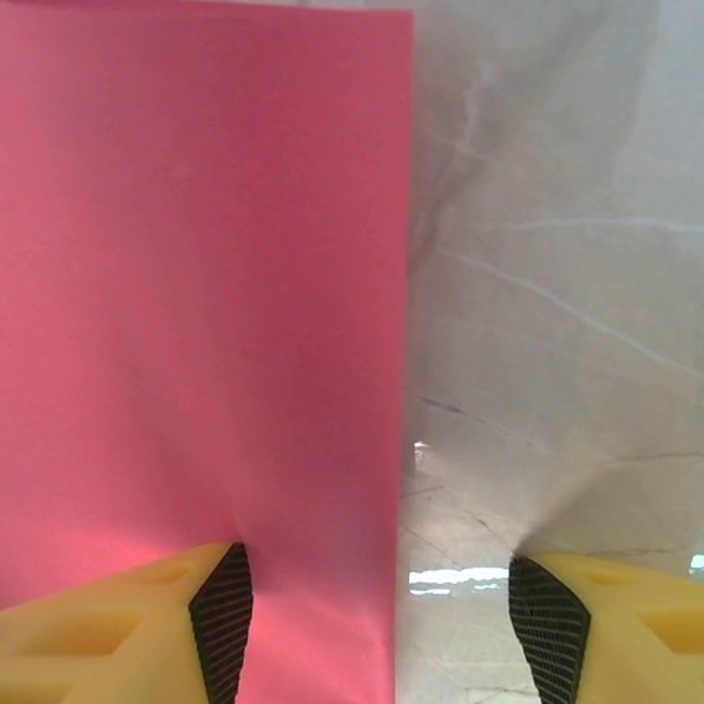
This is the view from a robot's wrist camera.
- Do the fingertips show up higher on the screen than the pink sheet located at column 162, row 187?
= no
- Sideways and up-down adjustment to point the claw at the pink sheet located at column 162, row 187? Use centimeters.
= left by 2.7, up by 6.0
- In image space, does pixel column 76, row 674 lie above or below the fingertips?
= below
